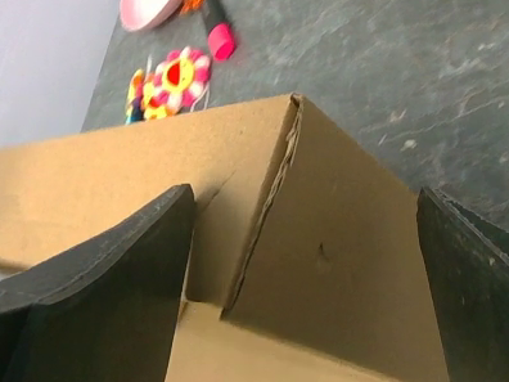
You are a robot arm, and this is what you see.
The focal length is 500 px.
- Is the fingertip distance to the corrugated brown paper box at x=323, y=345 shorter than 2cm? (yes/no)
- No.
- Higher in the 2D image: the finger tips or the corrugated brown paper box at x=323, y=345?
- The finger tips.
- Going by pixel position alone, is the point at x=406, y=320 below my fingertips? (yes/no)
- Yes.
